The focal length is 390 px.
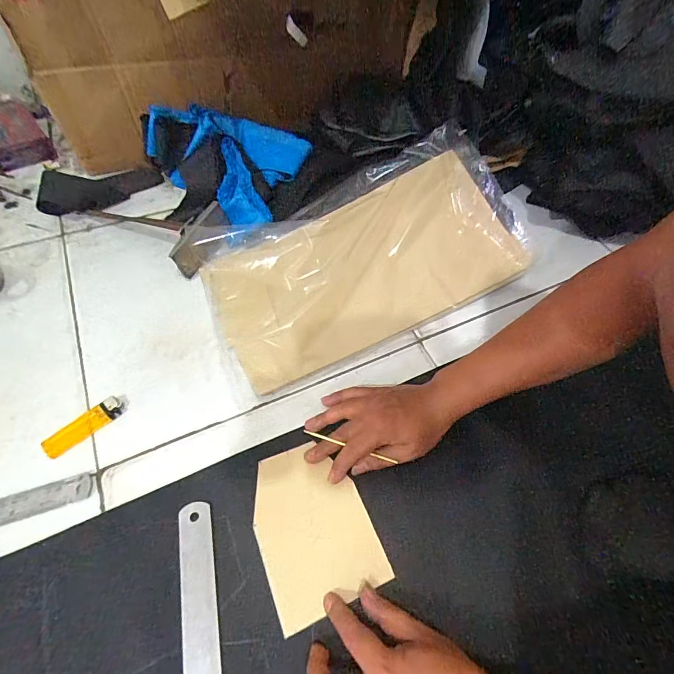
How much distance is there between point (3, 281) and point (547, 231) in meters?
0.822

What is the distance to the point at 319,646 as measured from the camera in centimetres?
32.2

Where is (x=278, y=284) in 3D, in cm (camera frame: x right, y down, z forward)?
(-7.7, -7.3, 54.9)

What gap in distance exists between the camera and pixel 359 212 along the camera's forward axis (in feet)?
1.911

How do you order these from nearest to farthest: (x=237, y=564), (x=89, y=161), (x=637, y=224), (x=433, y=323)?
(x=237, y=564), (x=433, y=323), (x=637, y=224), (x=89, y=161)

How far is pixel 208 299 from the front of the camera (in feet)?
1.784

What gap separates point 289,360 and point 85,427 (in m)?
0.233

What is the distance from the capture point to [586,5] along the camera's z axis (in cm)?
56.9

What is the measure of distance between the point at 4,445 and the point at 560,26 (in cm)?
92.9

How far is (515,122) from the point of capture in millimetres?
657

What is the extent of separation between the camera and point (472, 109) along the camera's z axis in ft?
2.090

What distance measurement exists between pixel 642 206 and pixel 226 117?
68.5cm

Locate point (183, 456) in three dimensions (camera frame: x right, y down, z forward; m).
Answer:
(-0.163, 0.129, 0.429)

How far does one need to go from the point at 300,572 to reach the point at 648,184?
75.2 centimetres

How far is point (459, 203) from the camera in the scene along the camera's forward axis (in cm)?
57.5

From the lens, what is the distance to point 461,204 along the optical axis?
57.6 cm

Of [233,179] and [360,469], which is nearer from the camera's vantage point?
[360,469]

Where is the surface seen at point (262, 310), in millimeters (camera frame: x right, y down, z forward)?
(-96, -34, 530)

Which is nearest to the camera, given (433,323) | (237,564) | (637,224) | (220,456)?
(237,564)

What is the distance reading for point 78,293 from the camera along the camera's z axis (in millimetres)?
563

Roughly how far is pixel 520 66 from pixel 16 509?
872 millimetres

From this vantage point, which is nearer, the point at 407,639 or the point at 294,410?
the point at 407,639
